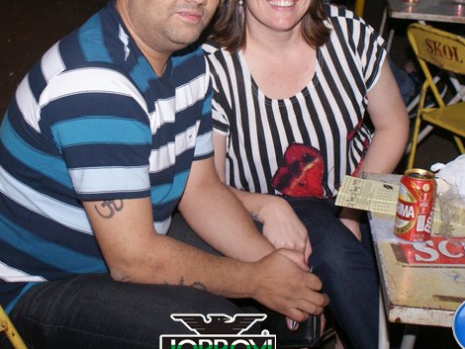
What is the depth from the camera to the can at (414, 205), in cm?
167.1
